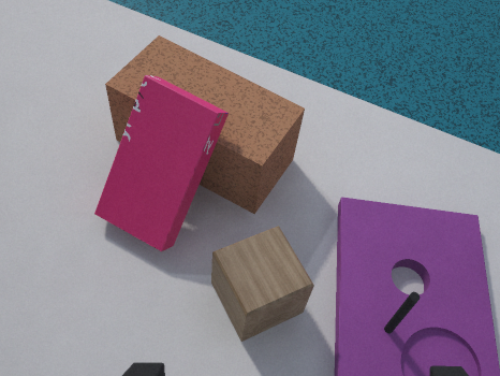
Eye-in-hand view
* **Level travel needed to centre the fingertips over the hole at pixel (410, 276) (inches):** 4.6
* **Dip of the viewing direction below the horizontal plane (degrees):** 55
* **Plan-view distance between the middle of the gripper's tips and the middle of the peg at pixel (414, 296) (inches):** 3.3
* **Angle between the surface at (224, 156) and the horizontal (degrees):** 90
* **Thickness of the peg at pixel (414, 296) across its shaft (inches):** 0.2
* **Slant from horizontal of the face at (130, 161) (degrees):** 48
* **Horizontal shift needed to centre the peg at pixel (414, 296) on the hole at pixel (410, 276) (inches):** 1.3
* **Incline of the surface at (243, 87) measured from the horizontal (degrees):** 0
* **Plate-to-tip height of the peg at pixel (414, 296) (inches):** 1.6
